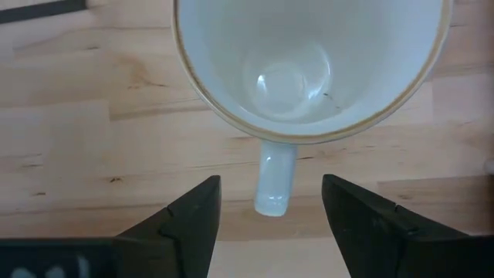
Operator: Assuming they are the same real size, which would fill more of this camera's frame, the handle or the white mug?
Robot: the handle
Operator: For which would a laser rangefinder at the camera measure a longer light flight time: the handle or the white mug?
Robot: the white mug
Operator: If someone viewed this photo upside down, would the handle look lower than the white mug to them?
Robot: no
